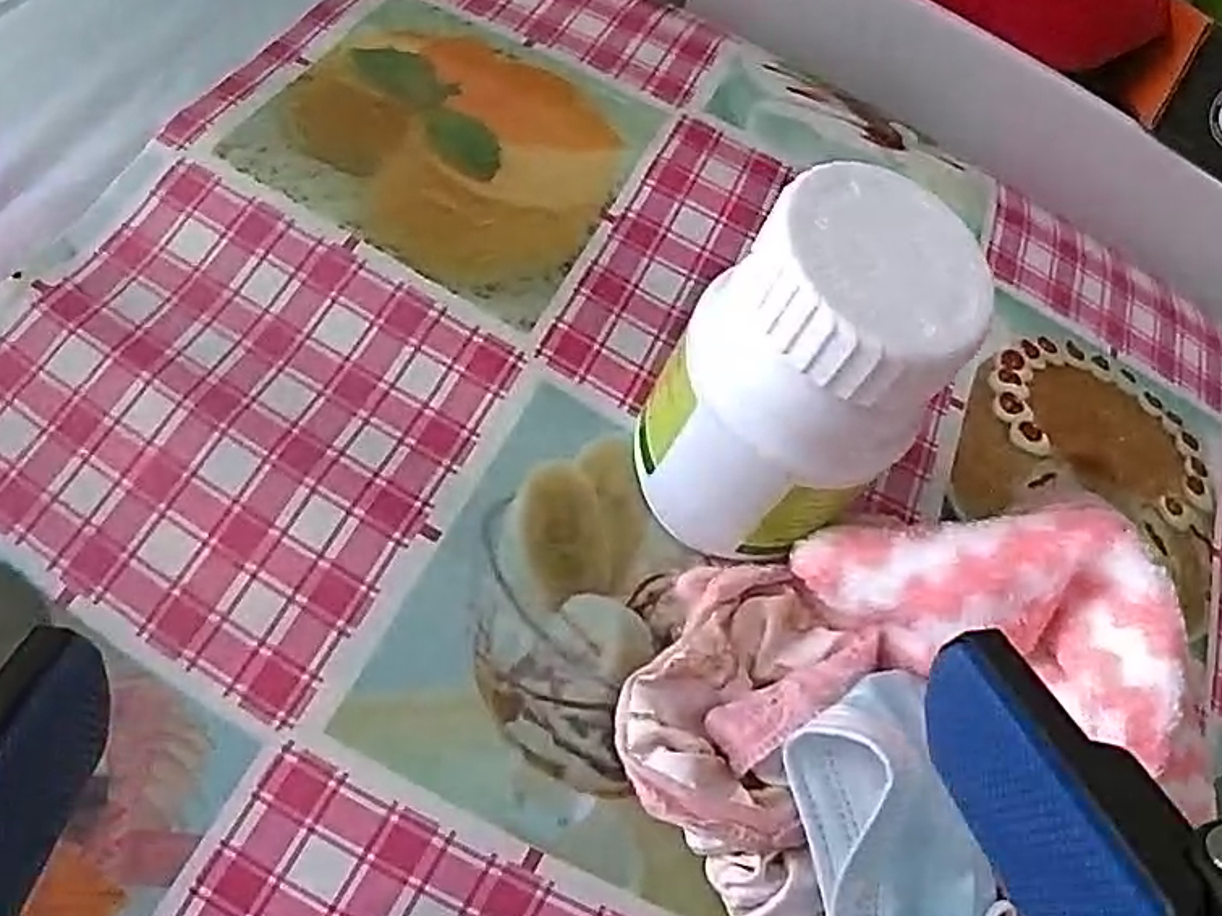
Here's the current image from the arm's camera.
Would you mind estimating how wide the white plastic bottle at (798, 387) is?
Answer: 5.5 centimeters
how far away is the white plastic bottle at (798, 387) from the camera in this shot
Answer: 18.8 centimeters
